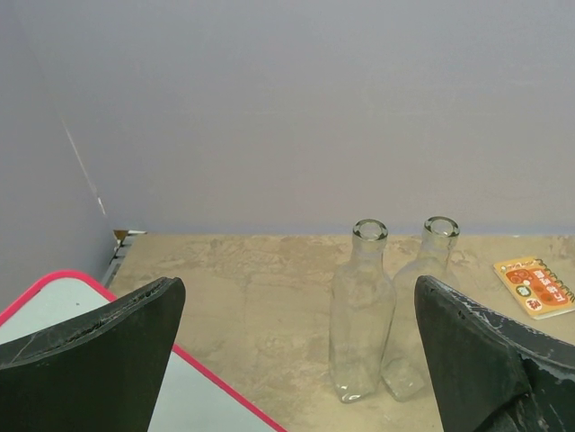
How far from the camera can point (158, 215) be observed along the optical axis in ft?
2.353

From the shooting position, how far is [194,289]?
62.6 centimetres

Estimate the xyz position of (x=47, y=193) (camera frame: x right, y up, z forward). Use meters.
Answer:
(-0.348, 0.032, 0.586)

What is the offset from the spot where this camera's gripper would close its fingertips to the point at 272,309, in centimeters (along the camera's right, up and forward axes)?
(-2.5, -11.4, 43.6)

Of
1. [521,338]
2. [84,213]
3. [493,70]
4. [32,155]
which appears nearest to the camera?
[521,338]

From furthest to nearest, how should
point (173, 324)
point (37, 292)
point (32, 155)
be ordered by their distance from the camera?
point (32, 155)
point (37, 292)
point (173, 324)

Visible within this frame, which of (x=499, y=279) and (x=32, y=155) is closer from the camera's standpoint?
(x=32, y=155)

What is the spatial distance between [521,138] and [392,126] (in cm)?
20.1

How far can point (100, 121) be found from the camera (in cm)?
60.9

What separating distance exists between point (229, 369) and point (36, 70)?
485mm

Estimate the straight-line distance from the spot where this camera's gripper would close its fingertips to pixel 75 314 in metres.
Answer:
0.231

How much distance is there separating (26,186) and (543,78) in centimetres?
72.0

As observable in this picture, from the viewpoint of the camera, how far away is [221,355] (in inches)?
20.85

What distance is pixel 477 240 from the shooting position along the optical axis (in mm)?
663

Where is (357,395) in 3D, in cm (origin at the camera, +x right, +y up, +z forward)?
(8.6, -22.2, 46.8)

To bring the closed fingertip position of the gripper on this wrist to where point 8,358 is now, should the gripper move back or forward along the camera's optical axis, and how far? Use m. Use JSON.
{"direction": "back", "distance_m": 0.073}

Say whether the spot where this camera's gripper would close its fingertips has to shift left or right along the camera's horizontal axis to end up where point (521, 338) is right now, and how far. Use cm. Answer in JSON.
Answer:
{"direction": "right", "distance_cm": 4.7}

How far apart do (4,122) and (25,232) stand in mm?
144

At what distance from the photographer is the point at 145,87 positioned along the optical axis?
568 millimetres

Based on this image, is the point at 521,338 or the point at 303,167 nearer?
the point at 521,338

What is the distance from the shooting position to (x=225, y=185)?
2.175 ft

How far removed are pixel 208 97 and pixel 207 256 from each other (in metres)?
0.267

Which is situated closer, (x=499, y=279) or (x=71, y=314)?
(x=71, y=314)

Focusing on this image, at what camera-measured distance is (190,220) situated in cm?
71.9

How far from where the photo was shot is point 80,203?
2.166 feet

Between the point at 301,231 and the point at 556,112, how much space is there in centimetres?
44.7

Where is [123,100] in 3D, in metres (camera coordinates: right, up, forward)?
(-0.239, 0.169, 0.584)
